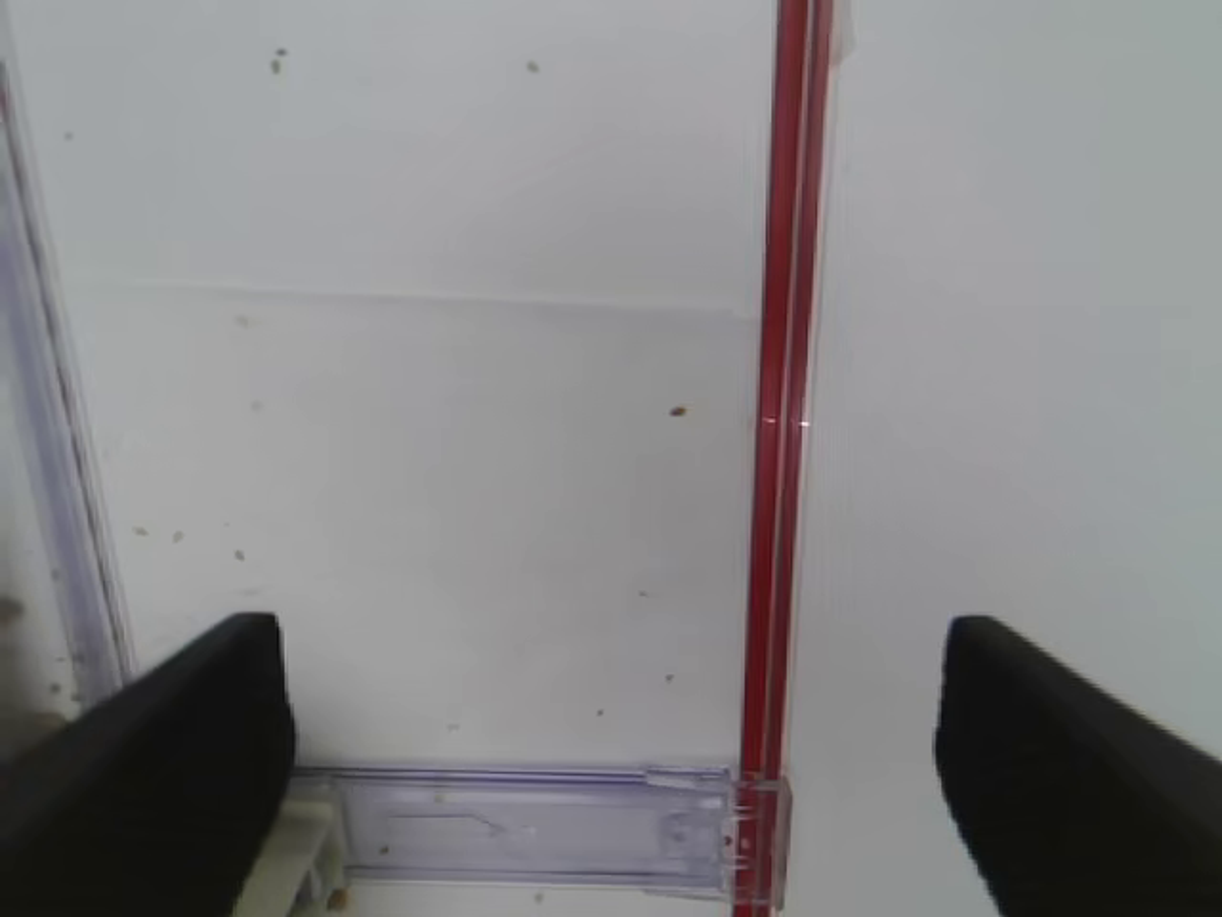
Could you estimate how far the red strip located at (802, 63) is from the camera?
About 0.183 m
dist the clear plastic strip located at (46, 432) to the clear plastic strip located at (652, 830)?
About 0.177 m
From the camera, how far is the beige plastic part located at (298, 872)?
About 0.217 m
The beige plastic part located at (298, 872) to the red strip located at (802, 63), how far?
About 0.208 m
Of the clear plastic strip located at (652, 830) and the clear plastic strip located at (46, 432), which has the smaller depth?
The clear plastic strip located at (46, 432)
